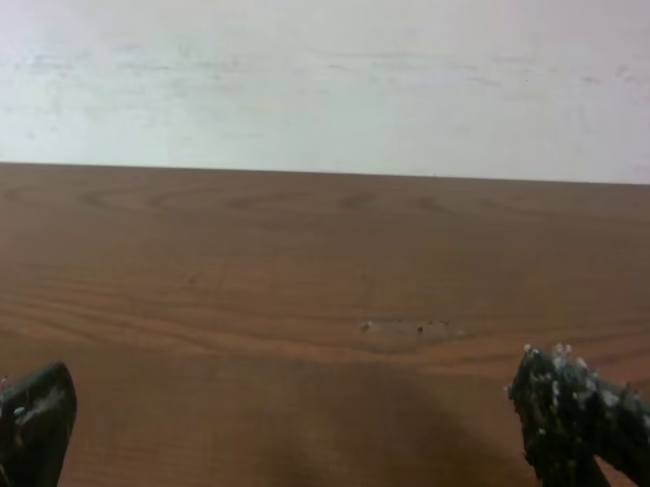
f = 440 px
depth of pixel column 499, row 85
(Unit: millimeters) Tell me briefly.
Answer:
Depth: 551 mm.
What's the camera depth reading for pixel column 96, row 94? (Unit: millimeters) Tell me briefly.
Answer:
Pixel column 96, row 94 sits about 568 mm away.
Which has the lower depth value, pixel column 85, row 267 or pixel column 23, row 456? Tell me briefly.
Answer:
pixel column 23, row 456
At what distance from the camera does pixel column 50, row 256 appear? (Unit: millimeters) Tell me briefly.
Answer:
421 mm from the camera.
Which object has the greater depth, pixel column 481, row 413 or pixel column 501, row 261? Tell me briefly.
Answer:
Pixel column 501, row 261 is the farther one.
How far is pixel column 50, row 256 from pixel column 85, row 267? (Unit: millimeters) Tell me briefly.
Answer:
Approximately 49 mm.
